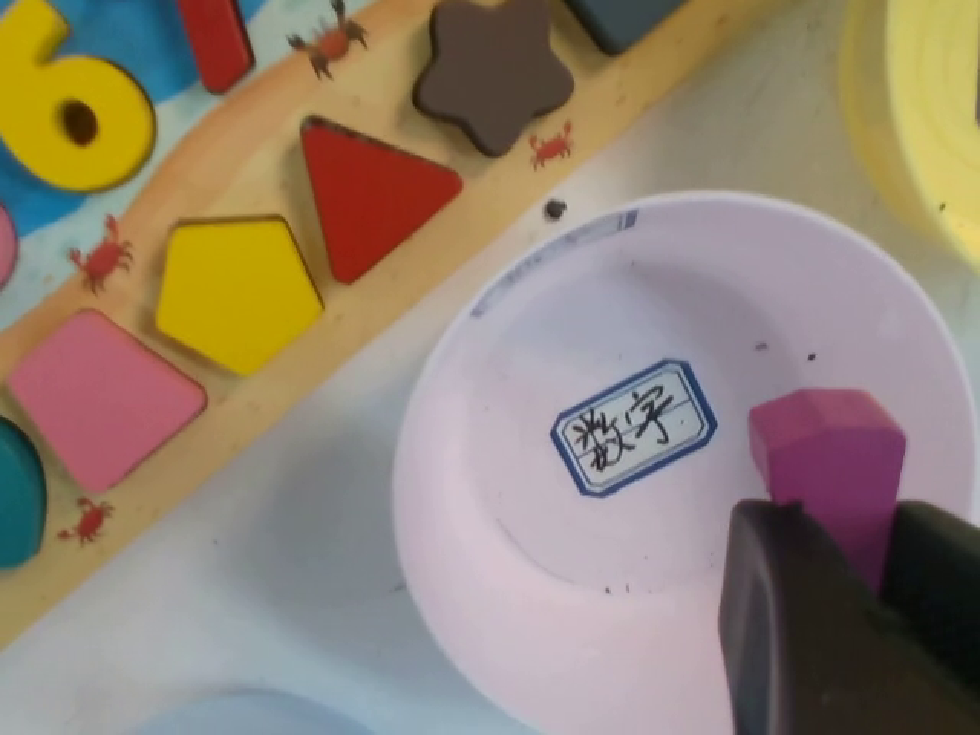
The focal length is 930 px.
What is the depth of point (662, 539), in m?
0.235
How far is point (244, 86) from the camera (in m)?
0.205
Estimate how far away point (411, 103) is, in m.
0.209
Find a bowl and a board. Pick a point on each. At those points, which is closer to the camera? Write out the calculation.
Bowl: pixel (573, 458), depth ≈ 23.0 cm
Board: pixel (236, 167), depth ≈ 20.8 cm
Depths: 20.8 < 23.0
Closer to the camera: board
